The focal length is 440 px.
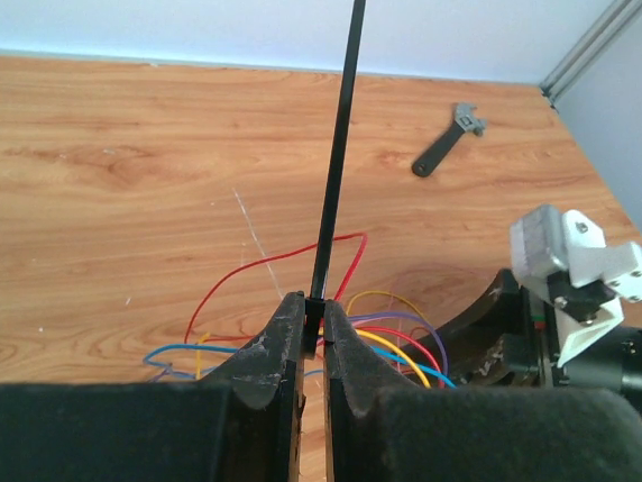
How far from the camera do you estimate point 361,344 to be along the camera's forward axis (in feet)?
0.34

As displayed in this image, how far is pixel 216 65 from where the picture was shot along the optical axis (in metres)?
0.54

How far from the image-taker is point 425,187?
0.54m

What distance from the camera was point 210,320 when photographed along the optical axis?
0.37 meters

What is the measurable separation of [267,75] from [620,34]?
1.867ft

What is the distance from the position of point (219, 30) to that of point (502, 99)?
0.45 m

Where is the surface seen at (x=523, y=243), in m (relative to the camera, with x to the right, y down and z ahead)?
(0.103, 0.001, 0.224)

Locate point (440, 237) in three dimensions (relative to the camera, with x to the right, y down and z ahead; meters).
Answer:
(0.136, -0.004, 0.503)

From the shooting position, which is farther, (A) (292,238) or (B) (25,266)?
(A) (292,238)

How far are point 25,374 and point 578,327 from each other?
358 millimetres

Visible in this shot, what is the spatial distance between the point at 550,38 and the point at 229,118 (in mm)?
554

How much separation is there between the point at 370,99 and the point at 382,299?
0.30m

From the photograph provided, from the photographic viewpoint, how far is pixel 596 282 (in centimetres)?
20.2

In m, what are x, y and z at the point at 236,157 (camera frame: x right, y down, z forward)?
(-0.091, -0.089, 0.473)

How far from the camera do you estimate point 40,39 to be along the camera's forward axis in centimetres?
47.4

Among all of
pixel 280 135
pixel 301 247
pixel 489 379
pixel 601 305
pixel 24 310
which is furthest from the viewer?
pixel 280 135

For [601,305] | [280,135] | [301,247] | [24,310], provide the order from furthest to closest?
[280,135]
[301,247]
[24,310]
[601,305]

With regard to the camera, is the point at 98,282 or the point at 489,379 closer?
the point at 489,379

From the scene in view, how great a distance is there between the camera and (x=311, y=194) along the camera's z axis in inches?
18.81

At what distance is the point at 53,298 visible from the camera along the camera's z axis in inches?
13.35

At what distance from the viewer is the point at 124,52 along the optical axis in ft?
1.68

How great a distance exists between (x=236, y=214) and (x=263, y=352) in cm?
35.0

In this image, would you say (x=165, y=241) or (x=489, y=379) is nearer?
(x=489, y=379)
